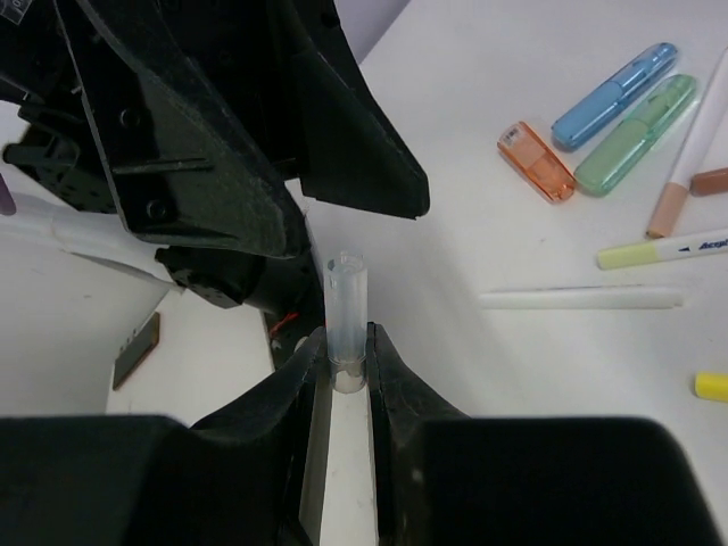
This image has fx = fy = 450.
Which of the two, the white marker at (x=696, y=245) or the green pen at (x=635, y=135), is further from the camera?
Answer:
That's the green pen.
